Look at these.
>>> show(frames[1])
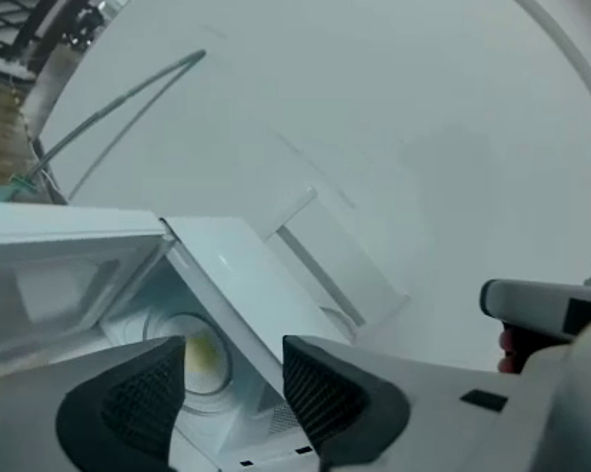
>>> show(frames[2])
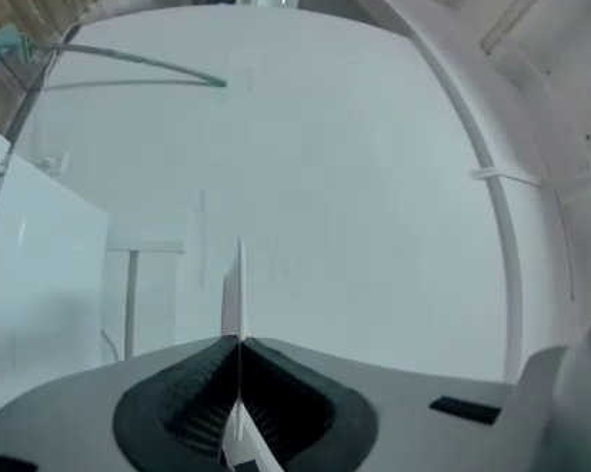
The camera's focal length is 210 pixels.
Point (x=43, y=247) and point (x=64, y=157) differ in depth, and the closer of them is point (x=43, y=247).
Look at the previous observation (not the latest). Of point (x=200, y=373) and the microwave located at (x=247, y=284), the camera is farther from point (x=200, y=373).
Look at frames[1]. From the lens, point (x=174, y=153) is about 0.546 m away.
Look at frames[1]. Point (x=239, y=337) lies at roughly 0.206 m from the camera.
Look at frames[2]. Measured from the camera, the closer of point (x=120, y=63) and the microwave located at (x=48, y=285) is the microwave located at (x=48, y=285).
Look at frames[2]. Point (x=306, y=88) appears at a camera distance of 0.694 m.
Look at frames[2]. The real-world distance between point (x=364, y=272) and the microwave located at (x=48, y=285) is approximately 0.674 m.
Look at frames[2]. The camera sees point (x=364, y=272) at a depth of 0.588 m.
